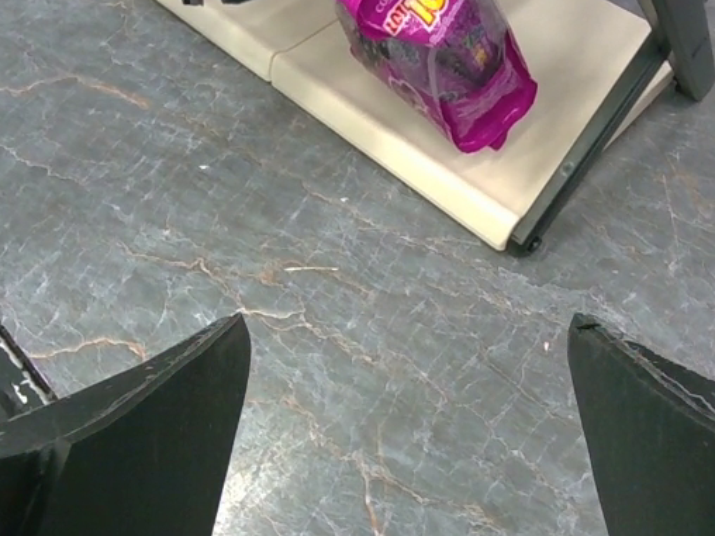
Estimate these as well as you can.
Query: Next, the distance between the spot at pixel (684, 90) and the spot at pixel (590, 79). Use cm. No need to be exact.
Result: 8 cm
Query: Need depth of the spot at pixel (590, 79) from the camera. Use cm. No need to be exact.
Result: 44 cm
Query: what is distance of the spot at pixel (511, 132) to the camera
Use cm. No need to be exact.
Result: 42 cm
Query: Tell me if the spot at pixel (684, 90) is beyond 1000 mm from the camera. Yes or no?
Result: no
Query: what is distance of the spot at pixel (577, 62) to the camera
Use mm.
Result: 453 mm
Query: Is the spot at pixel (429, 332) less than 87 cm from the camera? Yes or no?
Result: yes
